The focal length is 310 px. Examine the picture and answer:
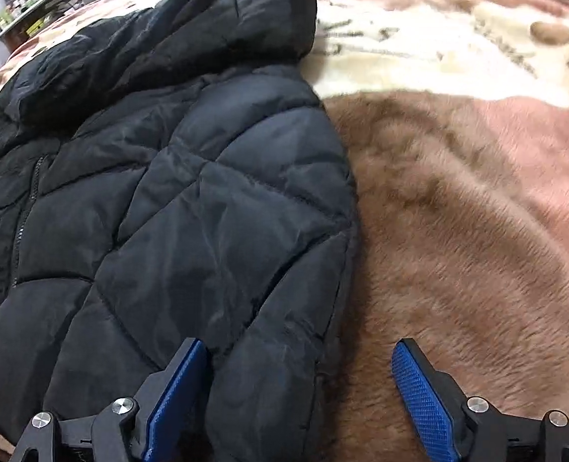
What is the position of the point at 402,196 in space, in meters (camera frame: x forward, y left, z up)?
(0.175, -0.071, 0.022)

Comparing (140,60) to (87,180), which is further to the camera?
(140,60)

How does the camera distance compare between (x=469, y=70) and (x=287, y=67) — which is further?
(x=469, y=70)

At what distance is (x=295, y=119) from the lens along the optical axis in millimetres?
166

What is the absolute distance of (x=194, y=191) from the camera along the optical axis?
0.502ft

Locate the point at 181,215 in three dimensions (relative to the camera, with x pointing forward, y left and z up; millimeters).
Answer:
(147, 52, 8)

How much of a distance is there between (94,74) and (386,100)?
278mm

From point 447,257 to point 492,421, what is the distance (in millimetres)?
111

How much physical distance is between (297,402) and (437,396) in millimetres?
44

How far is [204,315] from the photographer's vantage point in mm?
122

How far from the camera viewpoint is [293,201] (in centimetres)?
13.4

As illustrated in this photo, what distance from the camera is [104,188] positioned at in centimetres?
18.3

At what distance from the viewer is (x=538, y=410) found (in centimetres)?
9.8

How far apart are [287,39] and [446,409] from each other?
11.15 inches

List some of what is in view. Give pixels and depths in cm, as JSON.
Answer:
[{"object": "jacket", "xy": [150, 230], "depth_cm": 14.8}]

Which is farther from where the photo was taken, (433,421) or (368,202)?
(368,202)

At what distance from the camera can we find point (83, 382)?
0.110 meters

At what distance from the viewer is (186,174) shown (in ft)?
0.541
